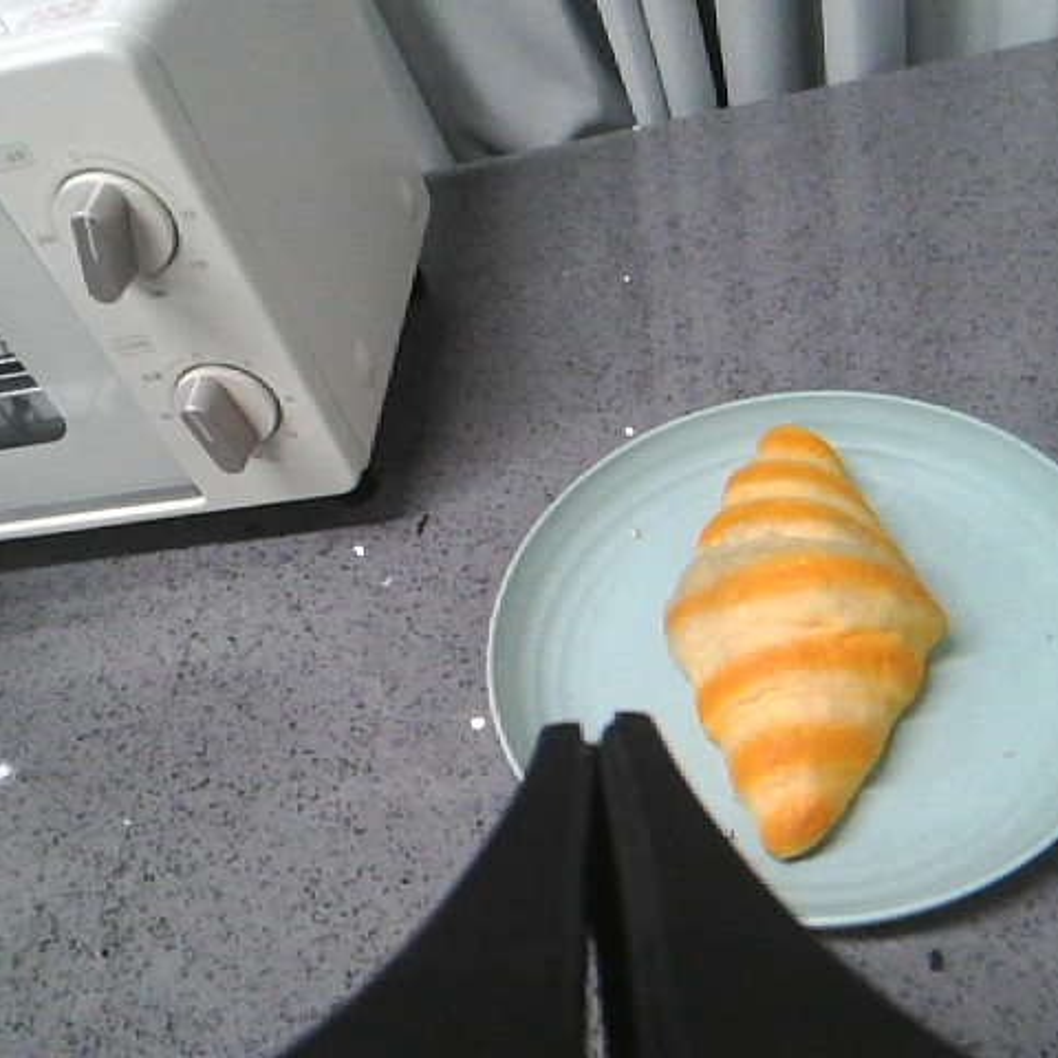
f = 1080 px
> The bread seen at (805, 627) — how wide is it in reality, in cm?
7.6 cm.
